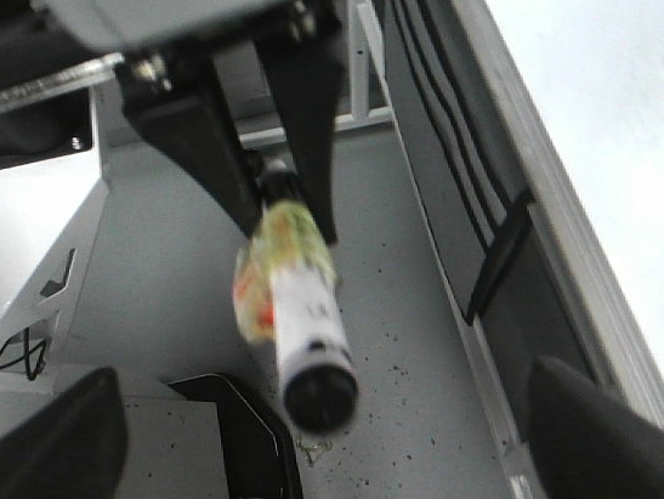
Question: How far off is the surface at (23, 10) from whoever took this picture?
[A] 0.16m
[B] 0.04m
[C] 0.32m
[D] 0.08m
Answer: [A] 0.16m

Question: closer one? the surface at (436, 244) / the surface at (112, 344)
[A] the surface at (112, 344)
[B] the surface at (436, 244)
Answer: [B] the surface at (436, 244)

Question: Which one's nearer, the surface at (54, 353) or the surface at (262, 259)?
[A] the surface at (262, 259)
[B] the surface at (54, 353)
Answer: [A] the surface at (262, 259)

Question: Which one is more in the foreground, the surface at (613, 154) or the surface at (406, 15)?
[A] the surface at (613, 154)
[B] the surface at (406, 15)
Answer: [A] the surface at (613, 154)

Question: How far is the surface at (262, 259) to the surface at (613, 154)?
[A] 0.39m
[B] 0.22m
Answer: [B] 0.22m

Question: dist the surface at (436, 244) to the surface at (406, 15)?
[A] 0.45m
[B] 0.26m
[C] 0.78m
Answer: [B] 0.26m

